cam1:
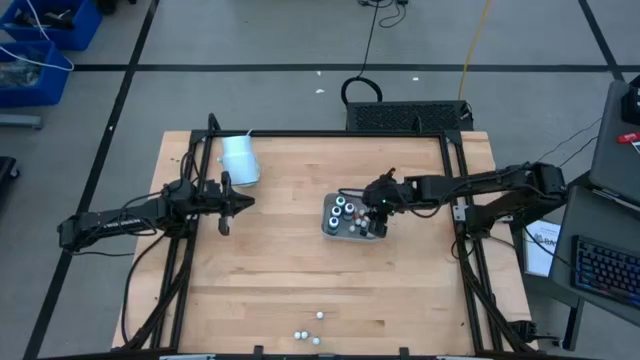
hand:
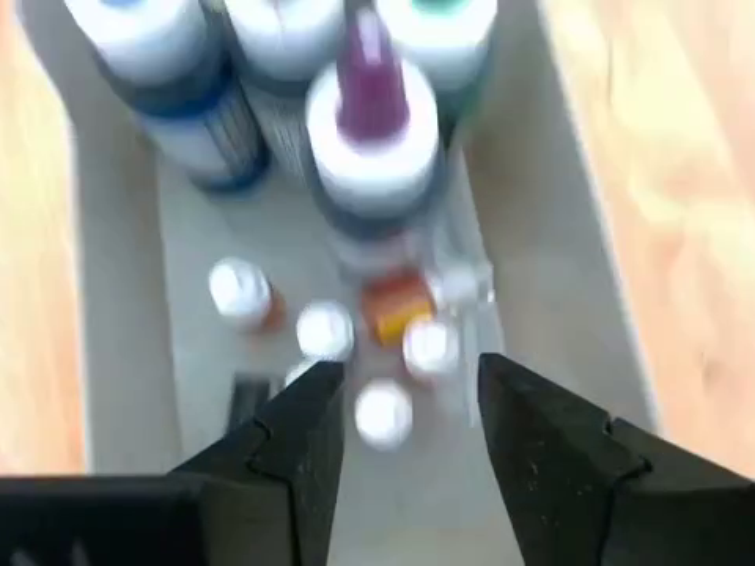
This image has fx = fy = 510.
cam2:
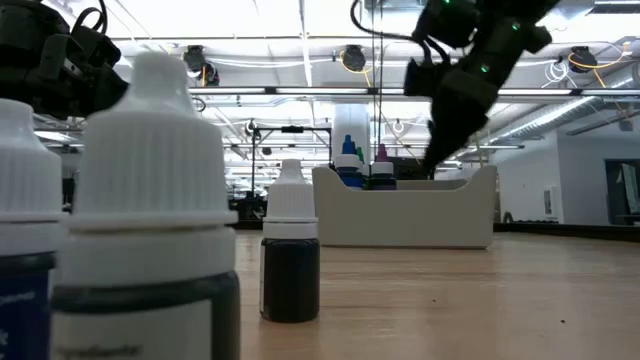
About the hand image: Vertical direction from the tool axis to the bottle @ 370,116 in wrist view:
Up.
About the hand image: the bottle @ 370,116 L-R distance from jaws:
0.009 m left.
